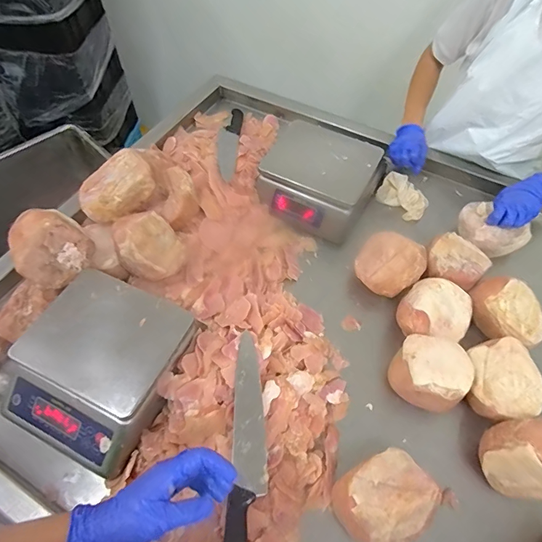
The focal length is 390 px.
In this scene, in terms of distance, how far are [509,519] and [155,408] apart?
56.3 cm

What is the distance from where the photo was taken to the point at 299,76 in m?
2.04

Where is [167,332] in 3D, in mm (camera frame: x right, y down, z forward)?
(-162, 97, 619)

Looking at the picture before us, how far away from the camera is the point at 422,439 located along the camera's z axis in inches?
26.13

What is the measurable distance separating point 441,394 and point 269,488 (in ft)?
0.98

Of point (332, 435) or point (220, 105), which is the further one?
point (220, 105)

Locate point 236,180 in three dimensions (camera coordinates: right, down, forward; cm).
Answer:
(-7.6, -19.7, 86.2)

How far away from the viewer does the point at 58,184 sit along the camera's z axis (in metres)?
1.44

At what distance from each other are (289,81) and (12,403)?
1.92 metres

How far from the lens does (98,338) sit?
60.6 cm

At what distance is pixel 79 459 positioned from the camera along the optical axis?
59.4 centimetres

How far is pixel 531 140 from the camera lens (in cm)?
83.5

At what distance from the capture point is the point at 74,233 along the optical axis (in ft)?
2.16

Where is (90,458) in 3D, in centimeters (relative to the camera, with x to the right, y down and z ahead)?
(-26.7, 27.7, 58.3)

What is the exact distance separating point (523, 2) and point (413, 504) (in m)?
0.88

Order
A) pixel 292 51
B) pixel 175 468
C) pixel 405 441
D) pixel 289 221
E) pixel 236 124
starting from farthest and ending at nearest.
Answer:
1. pixel 292 51
2. pixel 236 124
3. pixel 289 221
4. pixel 405 441
5. pixel 175 468

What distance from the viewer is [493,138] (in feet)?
2.83

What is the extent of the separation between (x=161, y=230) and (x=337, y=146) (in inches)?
16.57

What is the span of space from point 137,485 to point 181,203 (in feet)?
1.69

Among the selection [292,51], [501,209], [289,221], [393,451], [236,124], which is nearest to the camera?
[393,451]

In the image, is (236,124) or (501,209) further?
(236,124)

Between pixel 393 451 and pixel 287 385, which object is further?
pixel 287 385

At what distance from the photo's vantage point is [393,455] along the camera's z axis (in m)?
0.59
